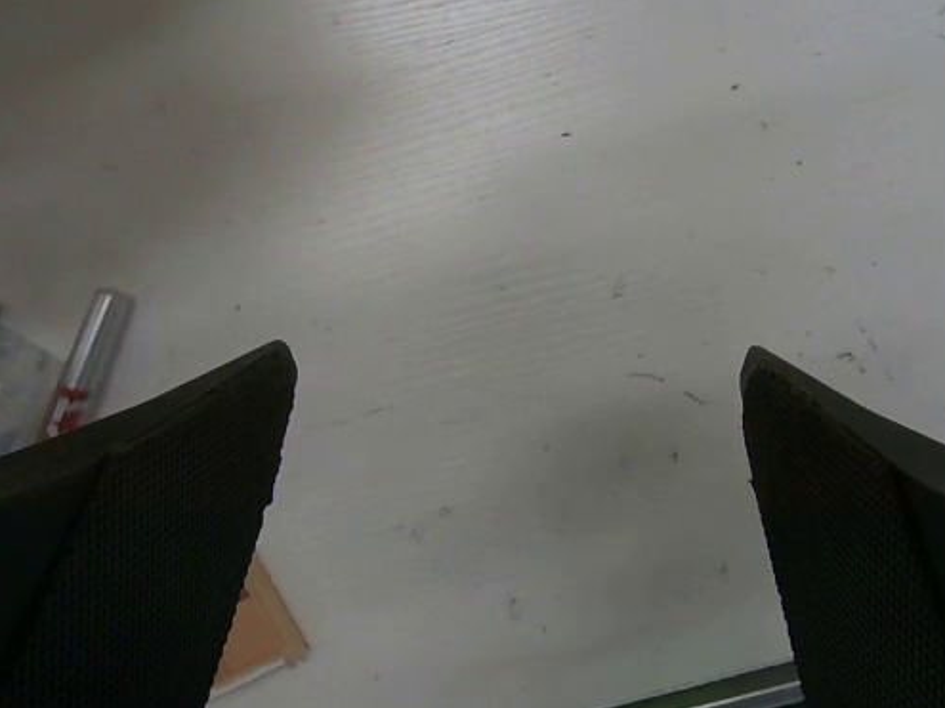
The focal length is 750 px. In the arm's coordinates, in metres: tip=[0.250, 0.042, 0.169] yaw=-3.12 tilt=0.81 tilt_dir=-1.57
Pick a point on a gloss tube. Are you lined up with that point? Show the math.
Gloss tube: at (84, 365)
Where the gripper would land, going straight down: (524, 291)
Offset right in the image ~ -0.176 m
Offset up in the image ~ -0.029 m
Image right, in the arm's axes = (cos(yaw), sin(yaw)) = (cos(-3.12), sin(-3.12)) = (-1.000, -0.022)
Image up, in the arm's axes = (-sin(yaw), cos(yaw)) = (0.022, -1.000)
Move = offset right * image right + offset up * image up = -0.176 * (-1.000, -0.022) + (-0.029) * (0.022, -1.000) = (0.175, 0.033) m
New position = tip + move = (0.250, 0.042) + (0.175, 0.033) = (0.425, 0.075) m
Distance to move = sqrt(0.175**2 + 0.033**2) = 0.178 m
Lined up (within 0.02 m)? 0.178 >= 0.02, so no
